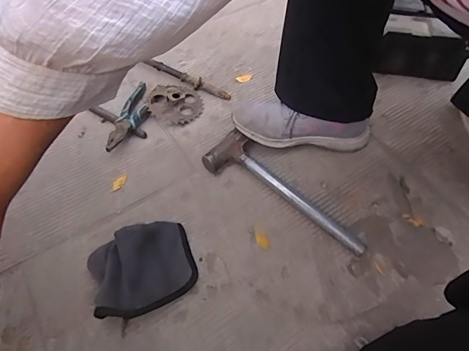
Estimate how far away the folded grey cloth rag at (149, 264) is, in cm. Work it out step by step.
Edge pixels: (87, 269), (197, 269)
Physical span: about 15.0 cm
Apparent span = 197 - 87 = 110 px
Focal length: about 380 px
Depth = focal length * physical span / apparent span = 380 * 15.0 / 110 = 51.8 cm
